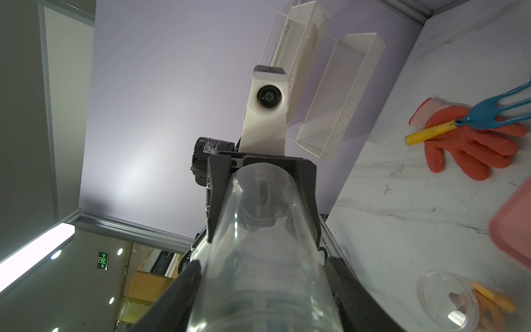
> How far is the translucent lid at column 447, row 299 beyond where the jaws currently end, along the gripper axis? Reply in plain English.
The along-axis distance from the fingertips to the translucent lid at column 447, row 299 works out to 0.081 m.
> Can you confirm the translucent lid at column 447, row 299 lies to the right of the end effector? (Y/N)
Y
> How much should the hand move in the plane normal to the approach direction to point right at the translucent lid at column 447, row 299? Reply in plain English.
To line the gripper up with the translucent lid at column 447, row 299 in its own frame, it should move 0.237 m right and 0.167 m down.
